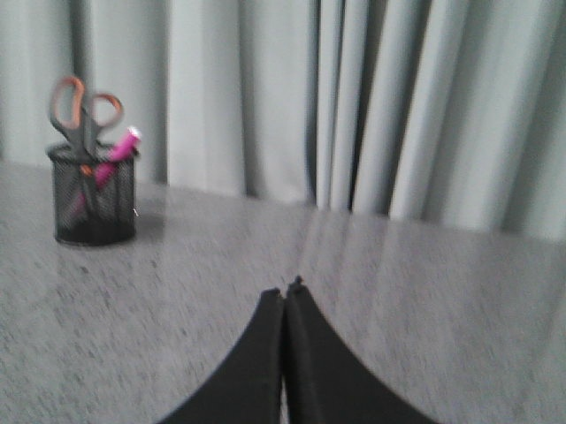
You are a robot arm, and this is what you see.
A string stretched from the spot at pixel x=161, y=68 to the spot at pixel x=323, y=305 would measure 48 cm.
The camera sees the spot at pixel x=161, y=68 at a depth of 68 cm.
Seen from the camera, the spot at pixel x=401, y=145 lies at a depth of 67 cm.
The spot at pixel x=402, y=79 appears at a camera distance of 64 cm.
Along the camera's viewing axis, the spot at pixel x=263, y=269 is 45 cm out.
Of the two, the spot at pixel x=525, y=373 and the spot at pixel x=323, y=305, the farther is the spot at pixel x=323, y=305.
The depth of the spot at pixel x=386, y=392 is 7 cm.
